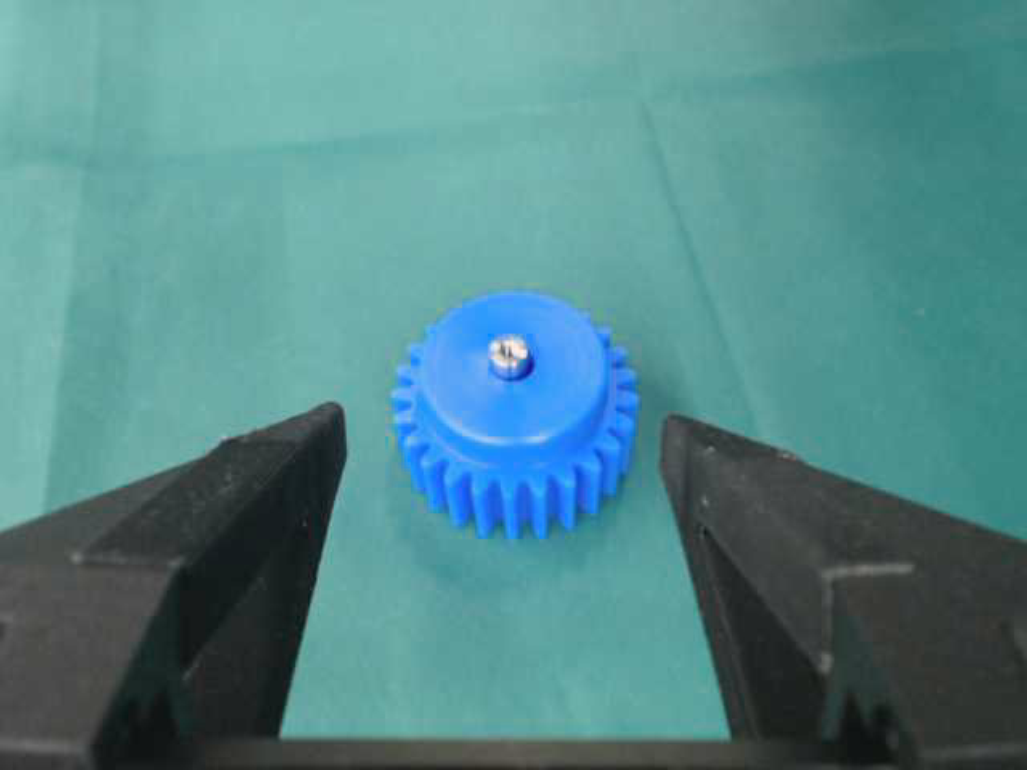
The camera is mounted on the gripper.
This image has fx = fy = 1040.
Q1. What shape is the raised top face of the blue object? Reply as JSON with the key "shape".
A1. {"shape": "circle"}

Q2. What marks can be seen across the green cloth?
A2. Fold creases

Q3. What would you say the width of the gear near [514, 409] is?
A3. 0.076m or so.

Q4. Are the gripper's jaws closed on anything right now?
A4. No, the jaws are open and aren't holding anything.

